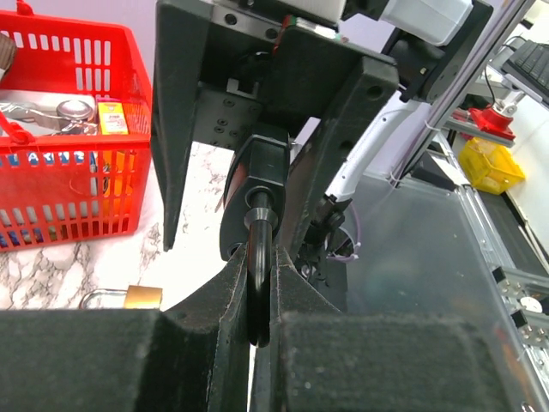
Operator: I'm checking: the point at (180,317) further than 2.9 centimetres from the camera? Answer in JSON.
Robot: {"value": true}
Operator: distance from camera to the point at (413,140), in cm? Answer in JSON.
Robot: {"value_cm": 83.6}
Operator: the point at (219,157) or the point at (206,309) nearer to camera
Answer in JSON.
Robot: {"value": "point at (206,309)"}
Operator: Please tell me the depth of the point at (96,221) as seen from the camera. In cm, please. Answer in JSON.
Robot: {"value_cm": 51.6}
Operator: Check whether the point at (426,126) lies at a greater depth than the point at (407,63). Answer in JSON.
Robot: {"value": true}
